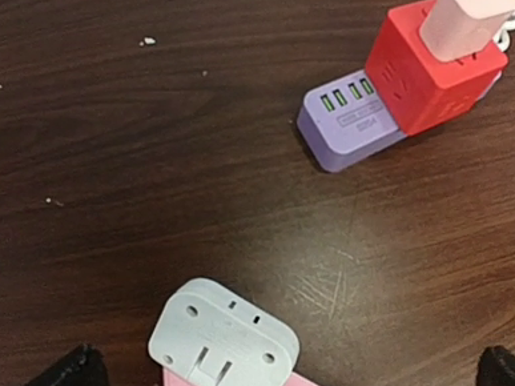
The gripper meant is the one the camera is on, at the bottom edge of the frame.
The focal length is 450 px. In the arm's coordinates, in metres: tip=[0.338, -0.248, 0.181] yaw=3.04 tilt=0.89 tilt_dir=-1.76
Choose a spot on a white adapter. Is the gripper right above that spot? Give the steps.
White adapter: pixel (232, 350)
Spot straight below the gripper: (265, 363)
Error right in the image ~ -0.016 m
Error up in the image ~ 0.005 m
Image right, in the arm's axes = (cos(yaw), sin(yaw)) = (cos(3.04), sin(3.04)) = (-0.995, 0.101)
Image up, in the arm's axes = (-sin(yaw), cos(yaw)) = (-0.101, -0.995)
Move = error right * image right + error up * image up = -0.016 * (-0.995, 0.101) + 0.005 * (-0.101, -0.995) = (0.015, -0.007) m
Goal = tip + move = (0.338, -0.248) + (0.015, -0.007) = (0.353, -0.255) m
Length of the move = sqrt(0.015**2 + (-0.007)**2) = 0.017 m
Lined up (within 0.02 m)? 0.017 < 0.02, so yes
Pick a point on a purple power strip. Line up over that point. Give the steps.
Purple power strip: pixel (345, 121)
Spot straight below the gripper: (265, 363)
Error right in the image ~ 0.049 m
Error up in the image ~ 0.146 m
Image right, in the arm's axes = (cos(yaw), sin(yaw)) = (cos(3.04), sin(3.04)) = (-0.995, 0.101)
Image up, in the arm's axes = (-sin(yaw), cos(yaw)) = (-0.101, -0.995)
Move = error right * image right + error up * image up = 0.049 * (-0.995, 0.101) + 0.146 * (-0.101, -0.995) = (-0.064, -0.140) m
Goal = tip + move = (0.338, -0.248) + (-0.064, -0.140) = (0.274, -0.388) m
Length of the move = sqrt((-0.064)**2 + (-0.140)**2) = 0.154 m
Already lined up (within 0.02 m)? 0.154 >= 0.02, so no
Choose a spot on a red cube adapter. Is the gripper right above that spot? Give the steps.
Red cube adapter: pixel (425, 92)
Spot straight below the gripper: (265, 363)
Error right in the image ~ 0.086 m
Error up in the image ~ 0.141 m
Image right, in the arm's axes = (cos(yaw), sin(yaw)) = (cos(3.04), sin(3.04)) = (-0.995, 0.101)
Image up, in the arm's axes = (-sin(yaw), cos(yaw)) = (-0.101, -0.995)
Move = error right * image right + error up * image up = 0.086 * (-0.995, 0.101) + 0.141 * (-0.101, -0.995) = (-0.100, -0.132) m
Goal = tip + move = (0.338, -0.248) + (-0.100, -0.132) = (0.238, -0.380) m
Length of the move = sqrt((-0.100)**2 + (-0.132)**2) = 0.166 m
Lined up (within 0.02 m)? 0.166 >= 0.02, so no
